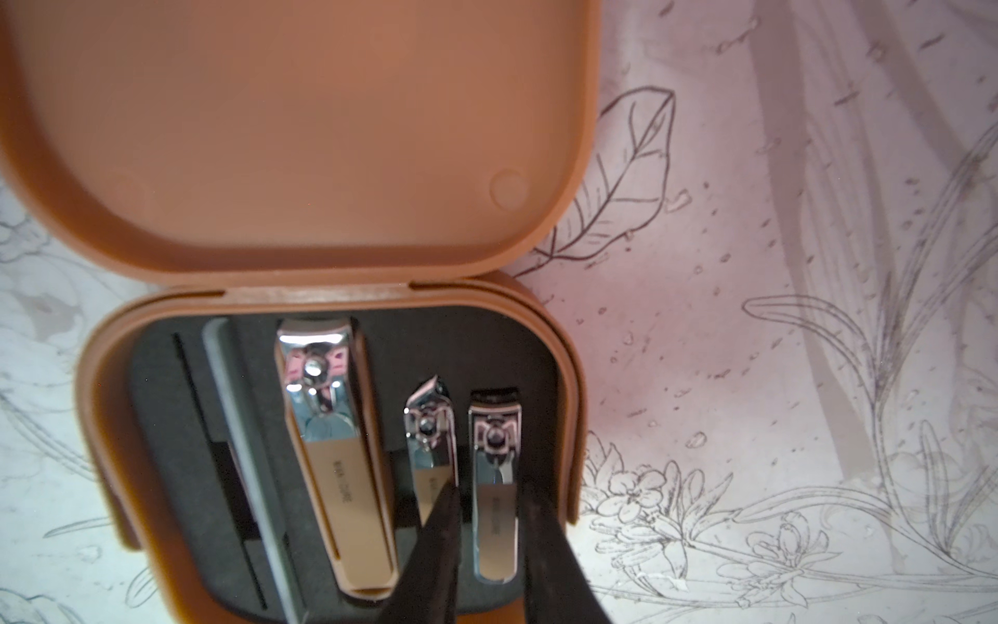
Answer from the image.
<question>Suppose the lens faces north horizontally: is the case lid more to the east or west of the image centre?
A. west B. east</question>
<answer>A</answer>
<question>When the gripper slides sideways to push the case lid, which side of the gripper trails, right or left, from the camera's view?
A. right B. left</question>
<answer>A</answer>
